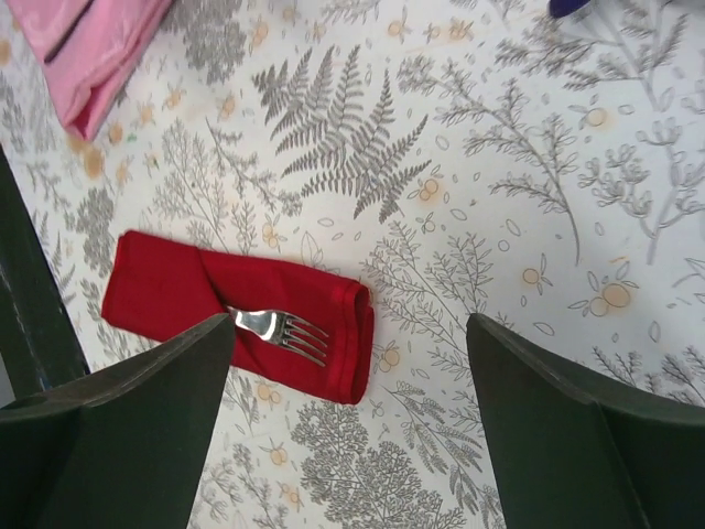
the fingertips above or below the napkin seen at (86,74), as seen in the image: below
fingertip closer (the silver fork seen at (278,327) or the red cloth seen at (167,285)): the silver fork
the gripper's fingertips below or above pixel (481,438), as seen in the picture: above
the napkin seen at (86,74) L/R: left
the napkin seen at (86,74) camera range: 37.3 centimetres
